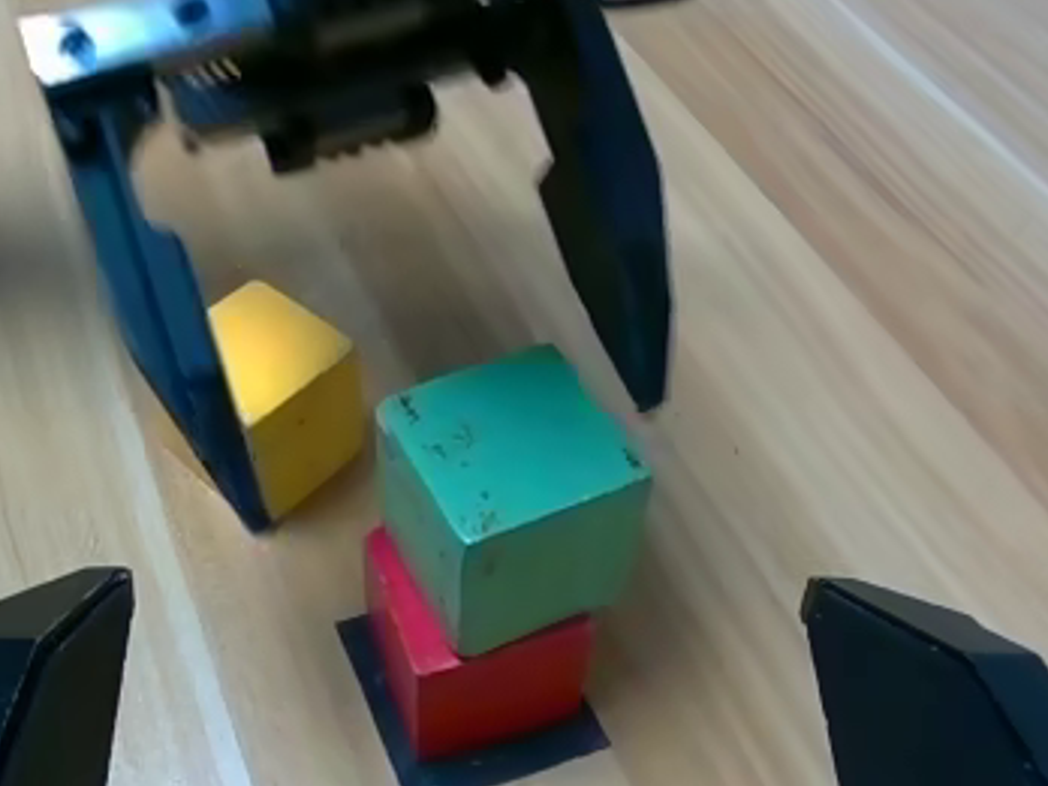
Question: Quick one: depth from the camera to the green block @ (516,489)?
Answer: 0.224 m

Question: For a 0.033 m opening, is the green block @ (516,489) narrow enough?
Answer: No

